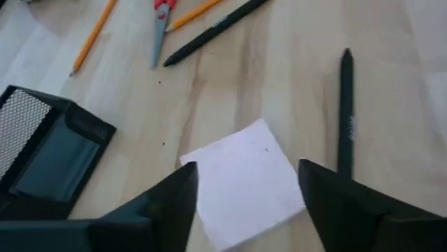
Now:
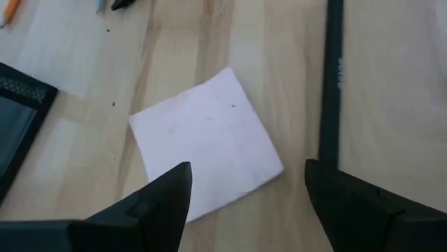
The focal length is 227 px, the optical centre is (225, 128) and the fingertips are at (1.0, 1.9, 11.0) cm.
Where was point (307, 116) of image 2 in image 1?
[326, 160]
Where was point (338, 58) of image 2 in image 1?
[350, 115]
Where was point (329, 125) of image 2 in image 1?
[344, 169]
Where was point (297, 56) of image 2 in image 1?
[317, 111]
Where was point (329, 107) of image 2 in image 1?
[344, 154]
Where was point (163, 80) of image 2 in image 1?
[207, 126]
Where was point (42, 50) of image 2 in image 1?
[103, 94]
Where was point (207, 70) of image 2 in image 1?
[243, 121]
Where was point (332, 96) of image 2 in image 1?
[346, 146]
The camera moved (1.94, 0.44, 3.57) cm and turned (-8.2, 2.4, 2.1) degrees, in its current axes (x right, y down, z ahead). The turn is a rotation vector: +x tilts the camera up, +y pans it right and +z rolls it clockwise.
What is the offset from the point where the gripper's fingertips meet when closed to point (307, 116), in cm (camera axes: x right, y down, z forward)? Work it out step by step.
In image 1: (326, 160)
Lens distortion: small
With the camera's turn undone = (326, 160) rotated by (8.2, -2.4, -2.1) degrees = (314, 124)
Disparity in y = 124 − 116 = 8 px, too small to triangulate
Estimated depth ≈ 13.0 cm
Right of the camera = (x − centre x) × depth ÷ focal length = (307 − 225) × 13.0 ÷ 227 = 4.7 cm
Down from the camera = (y − centre y) × depth ÷ focal length = (116 − 128) × 13.0 ÷ 227 = -0.7 cm
Offset = (right, down, depth) − fingertips = (4.7, -0.7, 13.0) − (1.0, 1.9, 11.0) = (3.7, -2.6, 2.0) cm
Is that point where the fingertips would close? no
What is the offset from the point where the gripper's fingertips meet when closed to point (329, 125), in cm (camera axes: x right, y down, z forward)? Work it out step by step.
In image 1: (344, 169)
Lens distortion: small
With the camera's turn undone = (344, 169) rotated by (8.2, -2.4, -2.1) degrees = (331, 132)
Disparity in y = 132 − 125 = 7 px, too small to triangulate
Estimated depth ≈ 12.0 cm
Right of the camera = (x − centre x) × depth ÷ focal length = (329 − 225) × 12.0 ÷ 227 = 5.5 cm
Down from the camera = (y − centre y) × depth ÷ focal length = (125 − 128) × 12.0 ÷ 227 = -0.2 cm
Offset = (right, down, depth) − fingertips = (5.5, -0.2, 12.0) − (1.0, 1.9, 11.0) = (4.5, -2.1, 1.0) cm
Is that point where the fingertips would close? no
